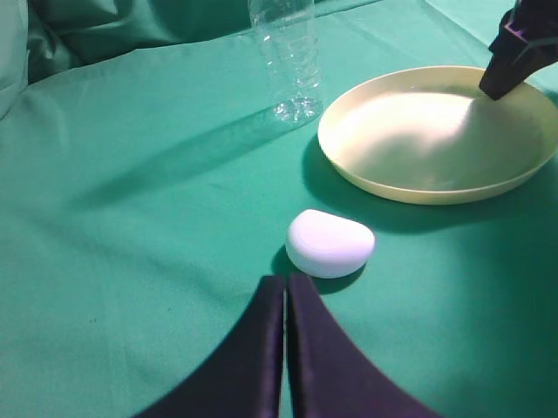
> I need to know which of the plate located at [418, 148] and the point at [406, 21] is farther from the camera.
The more distant is the point at [406, 21].
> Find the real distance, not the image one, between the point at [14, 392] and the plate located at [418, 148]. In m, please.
About 0.350 meters apart.
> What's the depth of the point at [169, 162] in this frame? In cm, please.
It's 44.5 centimeters away.
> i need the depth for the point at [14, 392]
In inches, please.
About 11.3 inches.
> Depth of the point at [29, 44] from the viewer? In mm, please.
I'd say 658 millimeters.
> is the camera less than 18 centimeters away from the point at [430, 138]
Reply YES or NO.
NO
